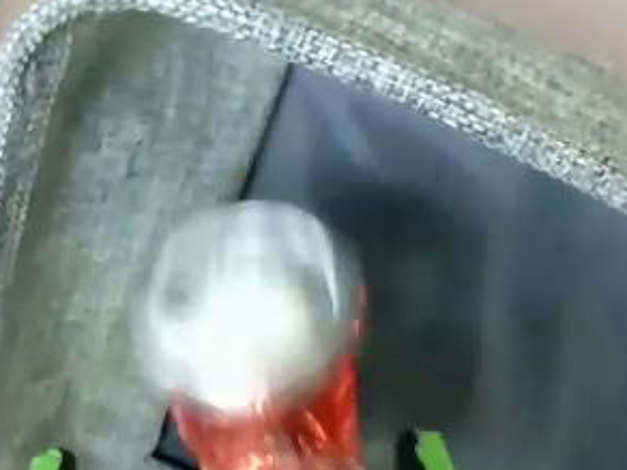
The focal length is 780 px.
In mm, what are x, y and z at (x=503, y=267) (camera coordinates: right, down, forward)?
(60, 9, 241)

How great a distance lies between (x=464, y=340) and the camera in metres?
0.25

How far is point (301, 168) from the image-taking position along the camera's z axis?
0.829 ft

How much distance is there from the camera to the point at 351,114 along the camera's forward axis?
9.60 inches

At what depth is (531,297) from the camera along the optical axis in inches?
9.44

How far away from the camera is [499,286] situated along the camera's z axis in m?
0.24

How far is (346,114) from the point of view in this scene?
0.800ft

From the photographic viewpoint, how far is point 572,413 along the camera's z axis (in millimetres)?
244

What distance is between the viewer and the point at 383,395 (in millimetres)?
265

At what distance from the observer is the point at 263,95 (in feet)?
0.79
